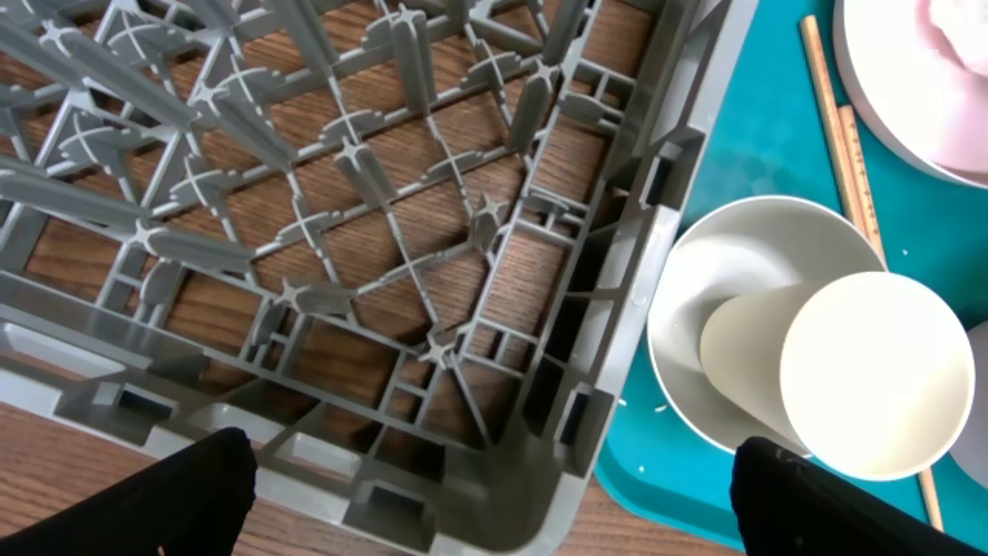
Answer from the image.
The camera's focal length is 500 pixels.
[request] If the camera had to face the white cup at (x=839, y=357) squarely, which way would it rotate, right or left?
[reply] right
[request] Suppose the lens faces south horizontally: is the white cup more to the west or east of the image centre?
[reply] west
